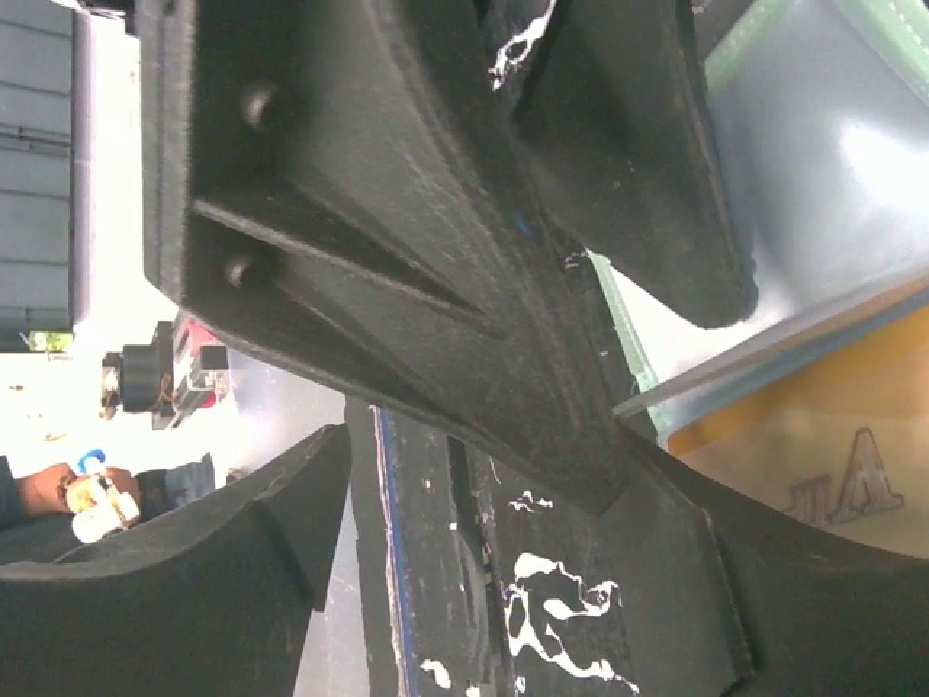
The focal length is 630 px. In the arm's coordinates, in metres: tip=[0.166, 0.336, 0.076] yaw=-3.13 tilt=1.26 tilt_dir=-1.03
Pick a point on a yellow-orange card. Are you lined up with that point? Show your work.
Yellow-orange card: pixel (918, 446)
Where the gripper would land if it went straight down: (656, 429)
Offset right in the image ~ 0.070 m
Offset up in the image ~ -0.003 m
Image right, in the arm's axes = (cos(yaw), sin(yaw)) = (cos(-3.13), sin(-3.13)) = (-1.000, -0.012)
Image up, in the arm's axes = (-sin(yaw), cos(yaw)) = (0.012, -1.000)
Move = offset right * image right + offset up * image up = 0.070 * (-1.000, -0.012) + (-0.003) * (0.012, -1.000) = (-0.070, 0.002) m
Goal = tip + move = (0.166, 0.336) + (-0.070, 0.002) = (0.096, 0.338) m
Distance to move = sqrt((-0.070)**2 + 0.002**2) = 0.070 m
Lined up (within 0.02 m)? 0.070 >= 0.02, so no
